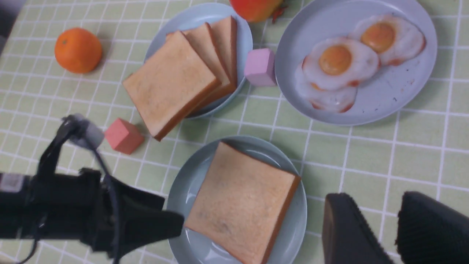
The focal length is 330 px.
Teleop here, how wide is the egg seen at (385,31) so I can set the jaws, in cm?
5.1
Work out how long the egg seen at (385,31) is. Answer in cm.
7.8
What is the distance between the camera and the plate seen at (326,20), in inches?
17.7
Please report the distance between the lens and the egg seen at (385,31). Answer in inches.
15.9
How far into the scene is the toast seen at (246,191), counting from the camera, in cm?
39.7
